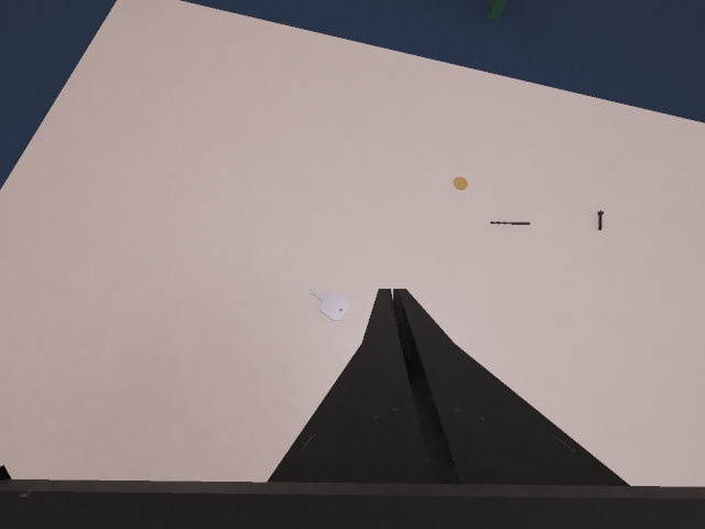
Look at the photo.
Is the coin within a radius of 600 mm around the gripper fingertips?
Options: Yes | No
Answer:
Yes
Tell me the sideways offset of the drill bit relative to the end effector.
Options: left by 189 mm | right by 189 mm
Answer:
right by 189 mm
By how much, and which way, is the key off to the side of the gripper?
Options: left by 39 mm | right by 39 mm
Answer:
left by 39 mm
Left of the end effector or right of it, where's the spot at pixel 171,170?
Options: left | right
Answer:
left
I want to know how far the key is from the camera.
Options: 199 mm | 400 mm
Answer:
400 mm
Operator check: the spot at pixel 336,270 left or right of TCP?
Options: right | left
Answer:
left
